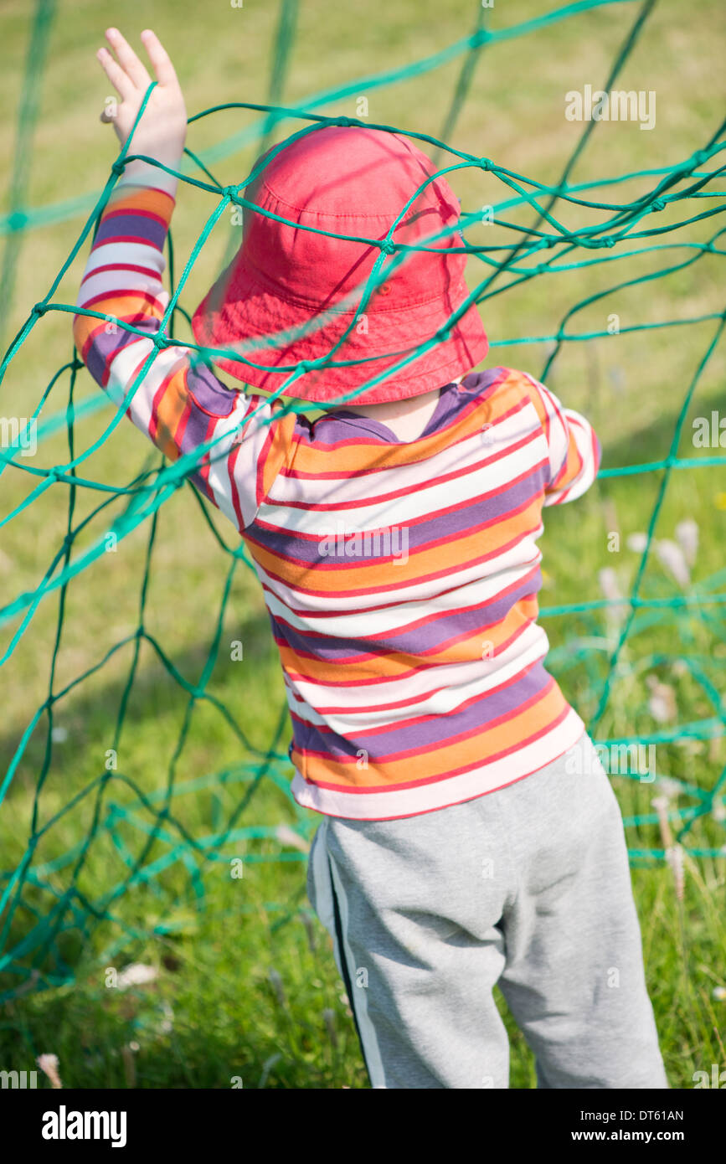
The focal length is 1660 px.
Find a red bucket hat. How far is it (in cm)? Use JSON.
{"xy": [341, 272], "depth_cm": 124.5}
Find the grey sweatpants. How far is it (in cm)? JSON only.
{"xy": [492, 930], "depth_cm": 137.6}
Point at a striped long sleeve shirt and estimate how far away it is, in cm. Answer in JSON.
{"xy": [367, 545], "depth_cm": 127.6}
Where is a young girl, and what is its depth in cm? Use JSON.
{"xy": [391, 591], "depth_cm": 128.3}
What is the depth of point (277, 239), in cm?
124.8
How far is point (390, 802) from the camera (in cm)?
132.0
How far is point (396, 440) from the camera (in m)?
1.273
